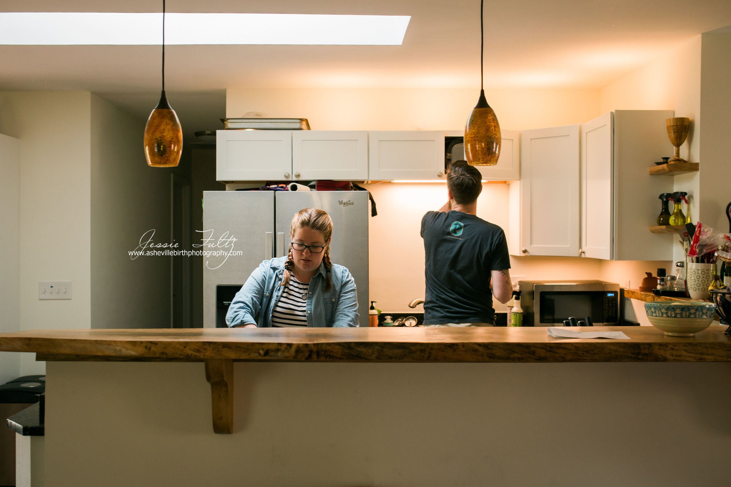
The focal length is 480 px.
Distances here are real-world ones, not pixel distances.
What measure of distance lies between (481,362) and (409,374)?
0.21m

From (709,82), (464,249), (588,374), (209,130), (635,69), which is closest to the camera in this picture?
(588,374)

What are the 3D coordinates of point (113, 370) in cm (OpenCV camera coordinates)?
(-71, 36, 134)

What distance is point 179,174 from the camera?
5.29 meters

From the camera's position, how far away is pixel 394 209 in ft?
11.3

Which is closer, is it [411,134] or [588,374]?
[588,374]

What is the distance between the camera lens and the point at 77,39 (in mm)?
2535

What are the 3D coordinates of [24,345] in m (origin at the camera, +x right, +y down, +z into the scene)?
(-0.83, 0.25, 1.16)

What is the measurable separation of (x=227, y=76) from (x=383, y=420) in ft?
8.34

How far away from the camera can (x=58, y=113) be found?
132 inches

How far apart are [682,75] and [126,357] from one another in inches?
116

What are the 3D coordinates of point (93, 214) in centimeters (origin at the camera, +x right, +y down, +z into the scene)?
(-193, -21, 339)

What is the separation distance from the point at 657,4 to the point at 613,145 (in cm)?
79

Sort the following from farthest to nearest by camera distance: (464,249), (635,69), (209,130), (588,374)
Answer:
(209,130) > (635,69) > (464,249) > (588,374)

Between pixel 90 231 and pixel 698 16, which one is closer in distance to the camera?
pixel 698 16

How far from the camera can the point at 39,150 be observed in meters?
3.31

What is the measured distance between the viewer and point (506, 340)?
1.17 meters

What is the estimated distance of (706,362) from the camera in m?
1.30

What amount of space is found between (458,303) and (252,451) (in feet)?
3.46

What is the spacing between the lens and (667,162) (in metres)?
2.61

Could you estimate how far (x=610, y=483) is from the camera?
51.6 inches

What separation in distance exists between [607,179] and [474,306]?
133 centimetres

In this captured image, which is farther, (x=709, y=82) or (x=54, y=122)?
(x=54, y=122)
